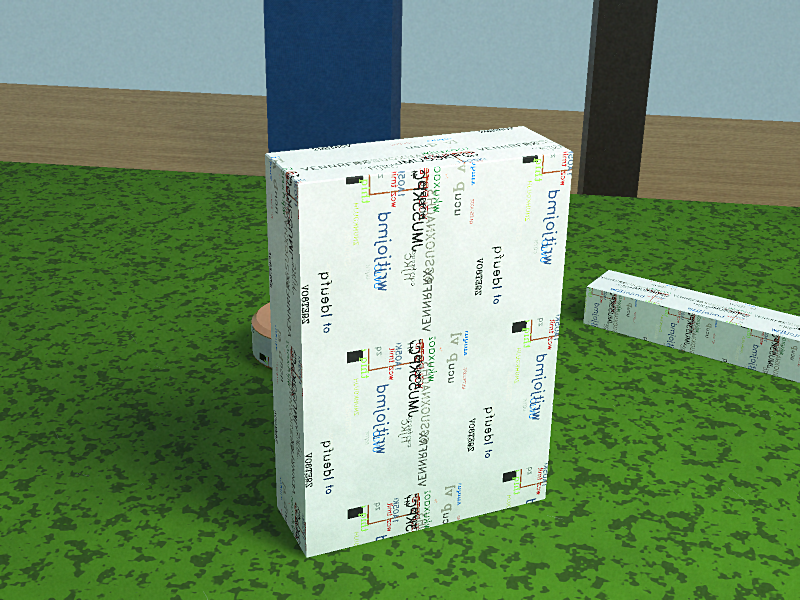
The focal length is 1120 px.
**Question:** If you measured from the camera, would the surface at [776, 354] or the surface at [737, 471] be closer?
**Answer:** The surface at [737, 471].

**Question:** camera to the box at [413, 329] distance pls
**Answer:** Roughly 25.4in.

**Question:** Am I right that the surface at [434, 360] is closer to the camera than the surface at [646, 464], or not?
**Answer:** Yep.

